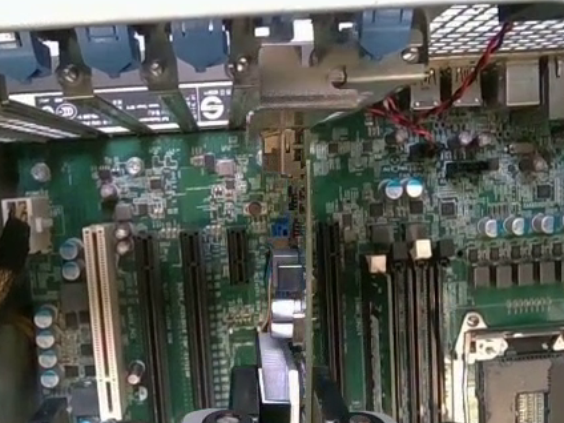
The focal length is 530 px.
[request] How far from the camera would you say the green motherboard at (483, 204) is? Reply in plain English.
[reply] The distance between the camera and the green motherboard at (483, 204) comes out to 24.9 centimeters.
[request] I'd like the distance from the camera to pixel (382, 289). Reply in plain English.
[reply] Pixel (382, 289) has a depth from the camera of 24.4 centimeters.
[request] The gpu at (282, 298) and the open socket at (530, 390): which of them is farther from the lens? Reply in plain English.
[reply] In this photo, of the gpu at (282, 298) and the open socket at (530, 390), the more distant one is the open socket.
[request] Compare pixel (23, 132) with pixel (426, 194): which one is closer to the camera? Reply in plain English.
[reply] Looking at pixel (23, 132) and pixel (426, 194), what sits nearer the lens is pixel (23, 132).
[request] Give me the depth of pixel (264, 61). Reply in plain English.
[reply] The camera depth at pixel (264, 61) is 12.6 centimeters.
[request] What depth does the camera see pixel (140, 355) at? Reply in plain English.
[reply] Pixel (140, 355) is at a depth of 23.4 centimeters.
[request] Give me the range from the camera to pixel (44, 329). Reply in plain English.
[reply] In this image, the depth of pixel (44, 329) is roughly 22.5 centimeters.
